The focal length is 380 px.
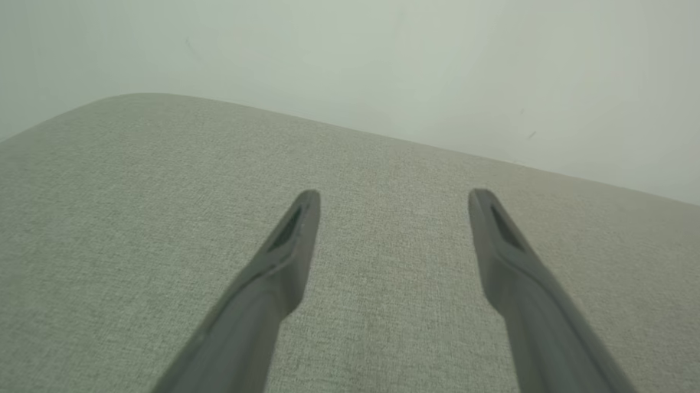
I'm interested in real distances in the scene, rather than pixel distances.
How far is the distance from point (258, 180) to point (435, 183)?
0.563 ft

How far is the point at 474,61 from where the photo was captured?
581mm

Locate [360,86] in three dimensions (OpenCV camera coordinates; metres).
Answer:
(0.019, -0.189, 0.627)

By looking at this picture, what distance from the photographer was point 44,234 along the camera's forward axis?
25.6cm

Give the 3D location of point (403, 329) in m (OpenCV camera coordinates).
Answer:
(0.033, 0.081, 0.222)

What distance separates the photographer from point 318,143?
0.420 metres

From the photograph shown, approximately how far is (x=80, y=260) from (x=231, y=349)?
8.97 inches

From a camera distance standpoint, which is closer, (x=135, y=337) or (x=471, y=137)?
(x=135, y=337)

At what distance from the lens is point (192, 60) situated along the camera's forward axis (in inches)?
25.20

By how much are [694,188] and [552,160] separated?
0.296m

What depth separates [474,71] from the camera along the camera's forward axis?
0.588 metres

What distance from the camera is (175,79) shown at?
0.659 m

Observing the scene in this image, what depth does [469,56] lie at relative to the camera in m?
0.579

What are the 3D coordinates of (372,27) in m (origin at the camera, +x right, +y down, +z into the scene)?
(0.037, -0.270, 0.578)

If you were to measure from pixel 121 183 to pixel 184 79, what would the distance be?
0.410 meters

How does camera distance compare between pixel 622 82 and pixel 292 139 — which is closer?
pixel 292 139

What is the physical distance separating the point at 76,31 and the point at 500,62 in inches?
27.69

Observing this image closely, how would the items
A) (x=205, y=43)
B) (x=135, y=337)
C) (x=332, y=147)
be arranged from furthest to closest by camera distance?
(x=205, y=43) → (x=332, y=147) → (x=135, y=337)

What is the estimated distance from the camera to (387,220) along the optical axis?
0.994 feet

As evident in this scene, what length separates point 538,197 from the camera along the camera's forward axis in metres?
0.385

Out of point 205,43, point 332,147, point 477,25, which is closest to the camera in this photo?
point 332,147

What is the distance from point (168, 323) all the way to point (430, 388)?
5.78 inches
